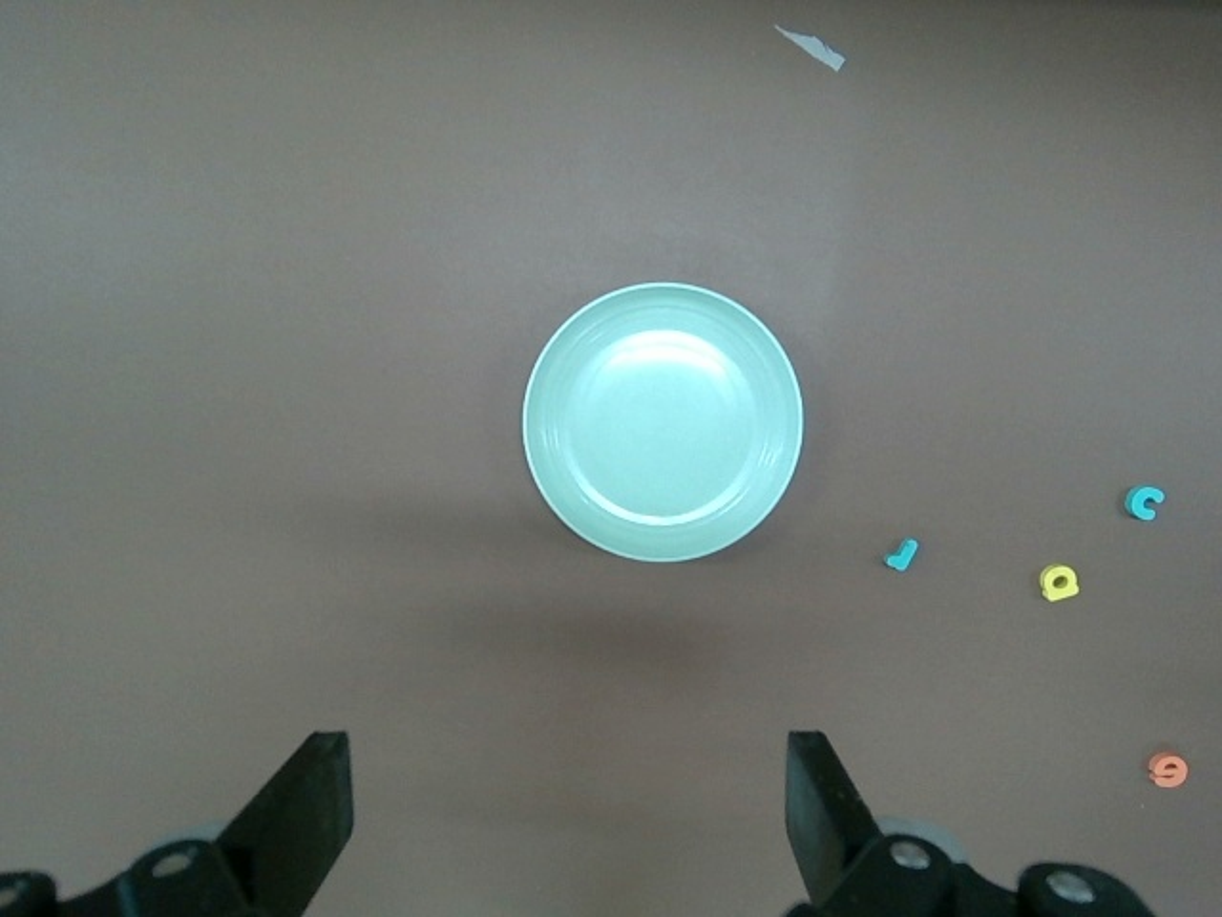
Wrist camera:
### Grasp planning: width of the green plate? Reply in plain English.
20 centimeters wide.

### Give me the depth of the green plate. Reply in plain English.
I'd say 54 centimeters.

